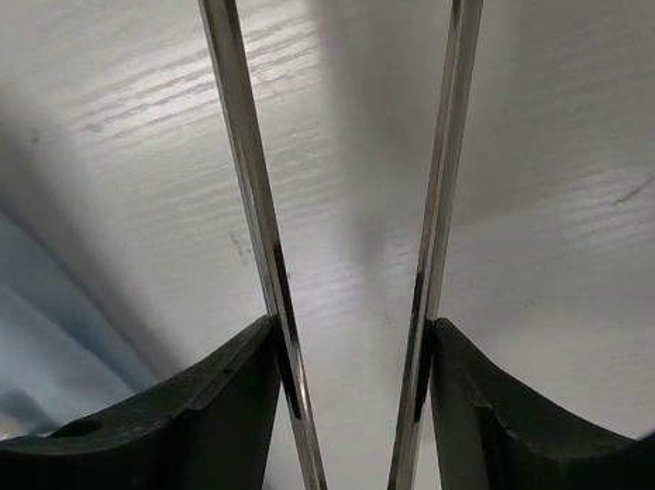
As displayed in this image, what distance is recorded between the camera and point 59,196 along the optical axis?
0.621 ft

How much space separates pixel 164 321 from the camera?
0.207m

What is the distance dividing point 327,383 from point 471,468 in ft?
0.427

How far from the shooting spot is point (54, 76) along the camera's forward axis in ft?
0.554

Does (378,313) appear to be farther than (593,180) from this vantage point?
Yes

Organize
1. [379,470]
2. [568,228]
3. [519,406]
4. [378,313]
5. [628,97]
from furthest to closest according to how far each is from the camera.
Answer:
[379,470]
[378,313]
[568,228]
[628,97]
[519,406]

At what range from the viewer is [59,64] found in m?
0.166

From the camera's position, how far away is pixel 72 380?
0.624 ft

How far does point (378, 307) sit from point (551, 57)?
9.3 centimetres

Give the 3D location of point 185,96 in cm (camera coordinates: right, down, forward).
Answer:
(-4.1, -4.3, 16.4)

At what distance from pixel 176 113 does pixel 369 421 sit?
0.131 metres

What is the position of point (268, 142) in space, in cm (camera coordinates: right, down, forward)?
(-1.7, -3.0, 16.5)

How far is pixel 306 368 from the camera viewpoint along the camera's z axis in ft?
0.673

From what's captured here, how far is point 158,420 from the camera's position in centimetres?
8.1

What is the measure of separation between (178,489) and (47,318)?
13.1cm

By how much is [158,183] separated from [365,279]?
0.237 feet

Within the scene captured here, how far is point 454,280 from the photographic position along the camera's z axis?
17.5 cm

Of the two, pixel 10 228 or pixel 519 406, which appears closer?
pixel 519 406

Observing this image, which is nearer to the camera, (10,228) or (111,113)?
(111,113)

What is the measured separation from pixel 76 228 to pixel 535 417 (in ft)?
0.546

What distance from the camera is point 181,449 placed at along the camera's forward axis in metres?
0.076

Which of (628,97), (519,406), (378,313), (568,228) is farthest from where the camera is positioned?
(378,313)

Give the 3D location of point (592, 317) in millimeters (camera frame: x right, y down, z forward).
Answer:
(86, 23, 171)
